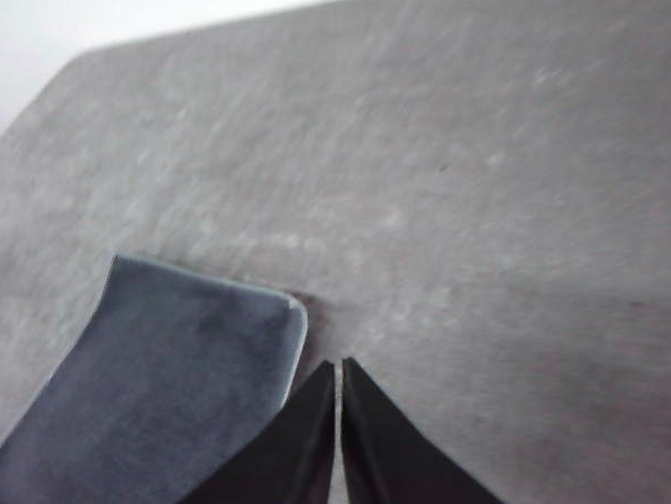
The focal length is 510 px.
measured depth of pixel 515,469: 26.0cm
measured depth of the cloth seen at 170,369: 39.6cm
measured depth of pixel 383,84: 49.5cm
measured depth of pixel 542,277: 31.4cm
measured depth of pixel 446,288: 33.7cm
